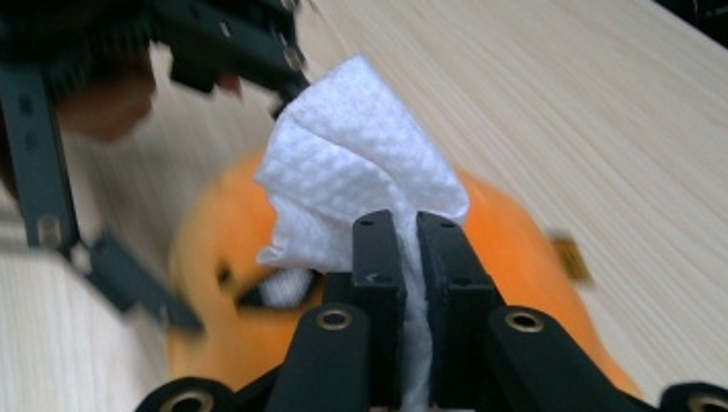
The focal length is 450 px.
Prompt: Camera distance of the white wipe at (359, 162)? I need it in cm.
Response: 11.5 cm.

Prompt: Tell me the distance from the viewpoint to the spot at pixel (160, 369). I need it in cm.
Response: The camera is 17.6 cm from the spot at pixel (160, 369).

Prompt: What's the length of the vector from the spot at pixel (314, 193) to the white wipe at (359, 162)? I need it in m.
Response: Roughly 0.014 m in a straight line.

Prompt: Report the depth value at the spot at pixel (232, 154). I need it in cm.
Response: Close to 25.0 cm.

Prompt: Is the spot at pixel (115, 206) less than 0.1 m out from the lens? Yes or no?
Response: No

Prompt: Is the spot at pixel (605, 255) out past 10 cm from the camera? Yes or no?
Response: Yes

